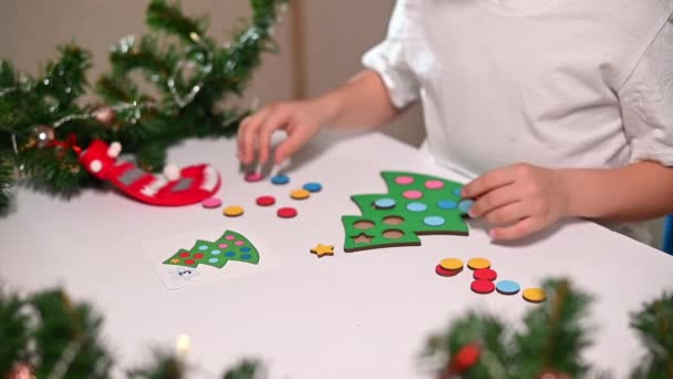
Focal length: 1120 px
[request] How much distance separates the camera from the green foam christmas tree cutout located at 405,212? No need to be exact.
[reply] 1.2 m.
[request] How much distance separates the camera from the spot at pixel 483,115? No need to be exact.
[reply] 1.3 m.
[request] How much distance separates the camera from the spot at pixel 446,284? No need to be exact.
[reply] 1.0 m.
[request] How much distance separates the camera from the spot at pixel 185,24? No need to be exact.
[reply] 1.4 m.
